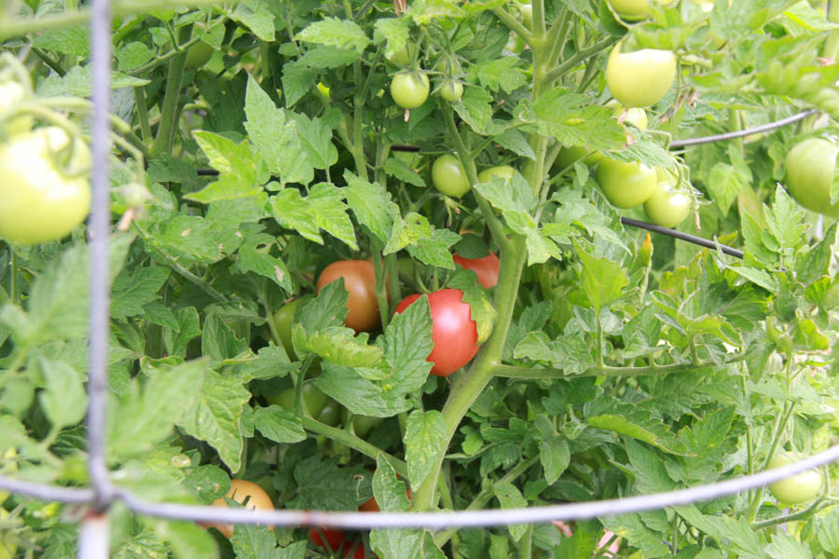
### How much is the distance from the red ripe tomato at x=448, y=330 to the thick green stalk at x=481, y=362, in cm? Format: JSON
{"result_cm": 6.7}

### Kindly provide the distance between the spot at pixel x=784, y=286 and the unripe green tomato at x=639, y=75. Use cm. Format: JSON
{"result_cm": 25.0}

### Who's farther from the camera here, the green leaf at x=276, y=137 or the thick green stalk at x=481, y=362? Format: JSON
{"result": "thick green stalk"}

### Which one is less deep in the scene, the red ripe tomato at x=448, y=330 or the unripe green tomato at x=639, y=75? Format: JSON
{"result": "unripe green tomato"}

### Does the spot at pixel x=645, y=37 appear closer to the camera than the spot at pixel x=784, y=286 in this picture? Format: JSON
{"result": true}

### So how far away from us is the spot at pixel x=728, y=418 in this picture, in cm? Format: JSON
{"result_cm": 100.7}

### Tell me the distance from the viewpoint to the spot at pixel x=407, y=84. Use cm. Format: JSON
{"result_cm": 91.6}

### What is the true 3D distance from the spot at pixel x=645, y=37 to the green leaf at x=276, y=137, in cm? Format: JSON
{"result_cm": 28.8}

